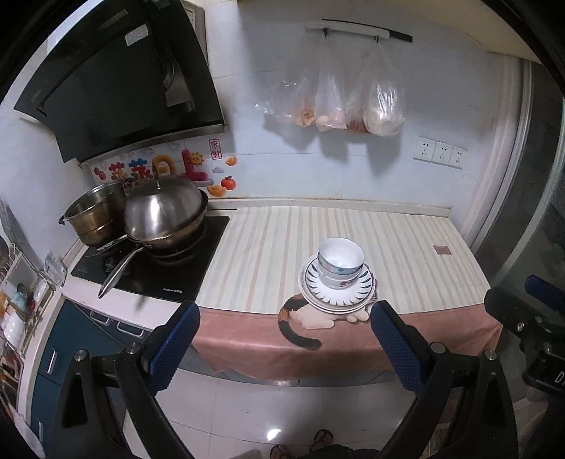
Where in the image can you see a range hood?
(117, 88)

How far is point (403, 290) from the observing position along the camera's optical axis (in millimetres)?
549

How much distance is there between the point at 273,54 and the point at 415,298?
0.84 metres

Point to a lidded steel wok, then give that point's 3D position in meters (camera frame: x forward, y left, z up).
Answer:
(166, 215), at (0.540, 0.333, 0.067)

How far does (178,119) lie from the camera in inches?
21.96

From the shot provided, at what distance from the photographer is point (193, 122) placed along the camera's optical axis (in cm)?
56.9

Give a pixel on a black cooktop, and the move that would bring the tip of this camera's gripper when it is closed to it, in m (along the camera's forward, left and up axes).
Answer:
(184,268), offset (0.493, 0.318, -0.059)

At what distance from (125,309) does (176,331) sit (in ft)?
2.06

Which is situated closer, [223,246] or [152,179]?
[152,179]

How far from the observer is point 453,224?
0.80 meters

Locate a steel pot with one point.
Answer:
(95, 218)

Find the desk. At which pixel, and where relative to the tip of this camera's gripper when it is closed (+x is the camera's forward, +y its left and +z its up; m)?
(406, 225), offset (0.633, -0.484, 0.088)

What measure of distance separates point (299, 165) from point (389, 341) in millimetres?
732

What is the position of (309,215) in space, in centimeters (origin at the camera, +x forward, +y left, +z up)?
(82.0, -9.3, 9.0)

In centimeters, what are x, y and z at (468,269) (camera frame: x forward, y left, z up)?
(57.3, -66.9, -11.3)

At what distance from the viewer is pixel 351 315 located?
0.51 metres

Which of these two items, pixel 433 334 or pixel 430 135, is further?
pixel 430 135

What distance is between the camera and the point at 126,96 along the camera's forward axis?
1.214 feet

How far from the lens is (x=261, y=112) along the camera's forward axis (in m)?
0.62

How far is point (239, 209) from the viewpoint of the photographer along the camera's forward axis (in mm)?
869

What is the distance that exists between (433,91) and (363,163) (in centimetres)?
40.0

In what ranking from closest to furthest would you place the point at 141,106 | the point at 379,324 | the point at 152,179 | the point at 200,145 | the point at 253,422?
the point at 379,324 < the point at 141,106 < the point at 152,179 < the point at 200,145 < the point at 253,422

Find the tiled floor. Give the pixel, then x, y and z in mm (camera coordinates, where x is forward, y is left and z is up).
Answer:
(283,406), at (896, 11, -891)
